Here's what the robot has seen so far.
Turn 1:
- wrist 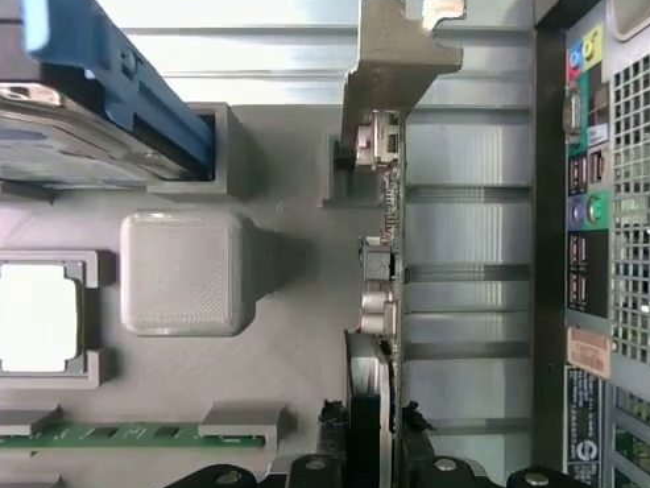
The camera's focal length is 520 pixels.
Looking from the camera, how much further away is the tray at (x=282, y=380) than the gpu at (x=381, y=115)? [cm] 11.6
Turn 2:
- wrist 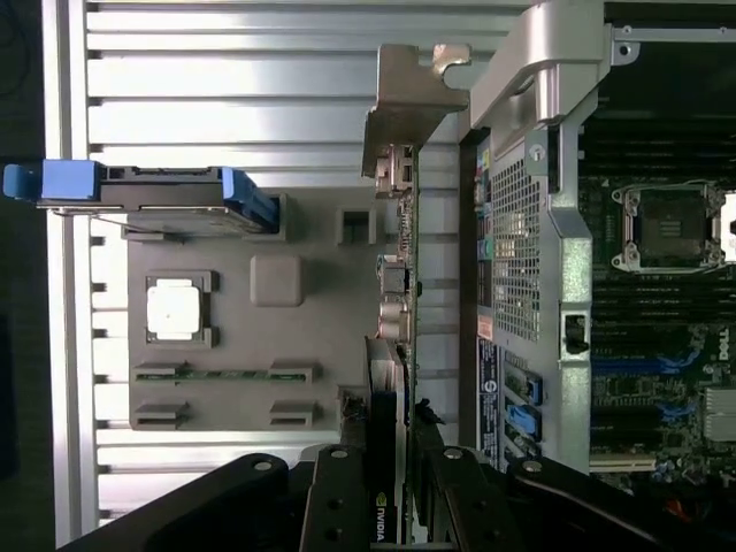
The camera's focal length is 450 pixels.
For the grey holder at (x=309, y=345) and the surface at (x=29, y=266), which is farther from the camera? surface at (x=29, y=266)
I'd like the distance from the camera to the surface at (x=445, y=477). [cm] 9.5
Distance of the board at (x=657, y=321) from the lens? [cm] 38.2
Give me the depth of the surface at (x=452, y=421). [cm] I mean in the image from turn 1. 26.1
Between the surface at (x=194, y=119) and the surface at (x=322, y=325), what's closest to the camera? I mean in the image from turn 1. surface at (x=194, y=119)
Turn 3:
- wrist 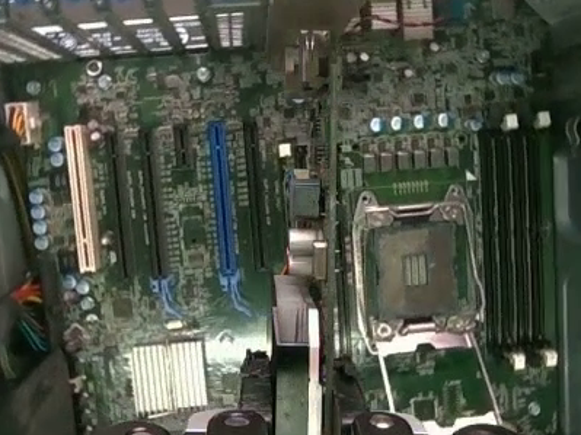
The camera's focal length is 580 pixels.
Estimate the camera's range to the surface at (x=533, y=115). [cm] 34.7
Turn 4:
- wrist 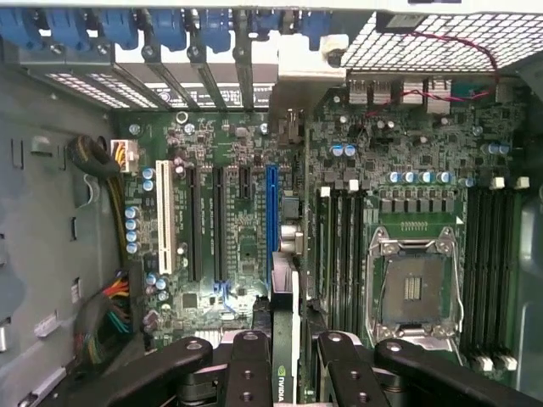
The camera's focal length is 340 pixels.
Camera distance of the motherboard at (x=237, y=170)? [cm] 26.2
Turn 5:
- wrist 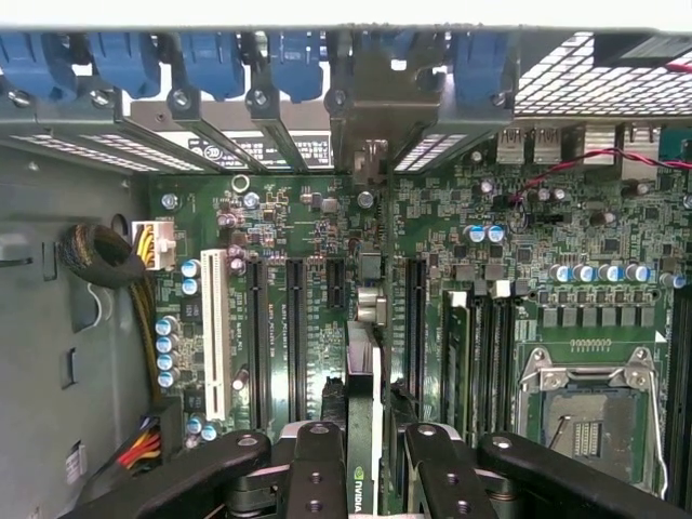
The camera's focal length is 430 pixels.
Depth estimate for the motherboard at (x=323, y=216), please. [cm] 22.0
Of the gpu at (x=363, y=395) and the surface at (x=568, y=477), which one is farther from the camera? gpu at (x=363, y=395)
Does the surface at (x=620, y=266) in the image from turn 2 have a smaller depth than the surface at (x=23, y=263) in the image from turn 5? no
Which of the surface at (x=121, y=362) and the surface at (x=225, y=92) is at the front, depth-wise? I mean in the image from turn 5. surface at (x=225, y=92)
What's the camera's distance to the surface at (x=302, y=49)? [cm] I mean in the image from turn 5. 9.4
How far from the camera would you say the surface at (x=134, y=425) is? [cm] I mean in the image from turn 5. 21.4
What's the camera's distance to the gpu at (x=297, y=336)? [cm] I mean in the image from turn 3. 13.6
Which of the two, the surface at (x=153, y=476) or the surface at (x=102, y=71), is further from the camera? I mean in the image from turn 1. surface at (x=153, y=476)
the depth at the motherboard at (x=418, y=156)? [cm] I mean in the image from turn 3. 34.8
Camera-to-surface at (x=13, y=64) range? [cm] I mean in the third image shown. 31.9
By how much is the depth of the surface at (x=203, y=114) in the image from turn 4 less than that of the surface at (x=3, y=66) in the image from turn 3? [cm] 6.2
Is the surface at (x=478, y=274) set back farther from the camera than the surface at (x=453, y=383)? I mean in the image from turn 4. yes
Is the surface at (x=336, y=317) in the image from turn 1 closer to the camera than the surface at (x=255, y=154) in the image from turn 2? yes
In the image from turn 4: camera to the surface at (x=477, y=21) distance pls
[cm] 14.1
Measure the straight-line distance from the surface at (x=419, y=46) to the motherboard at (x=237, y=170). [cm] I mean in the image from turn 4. 14.7
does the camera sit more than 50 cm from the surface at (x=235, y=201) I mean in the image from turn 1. no
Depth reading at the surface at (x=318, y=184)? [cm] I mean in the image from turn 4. 26.6
